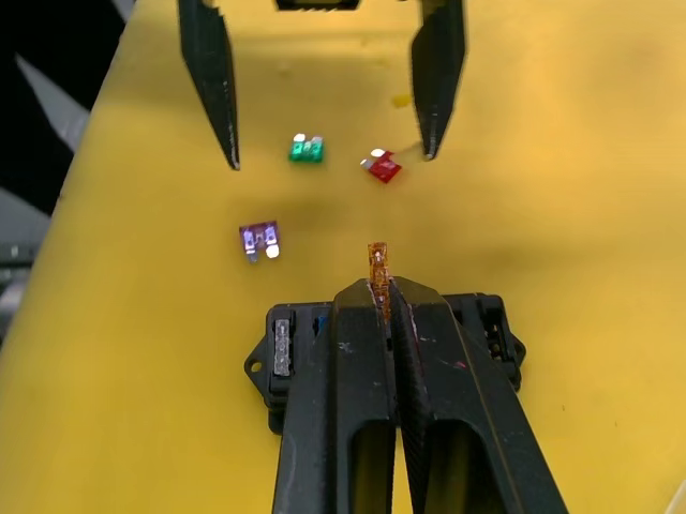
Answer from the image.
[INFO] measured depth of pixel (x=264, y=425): 16.4 cm
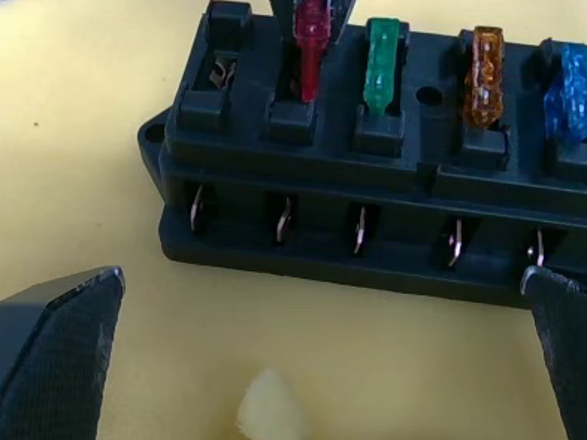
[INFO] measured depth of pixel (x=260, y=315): 11.7 cm
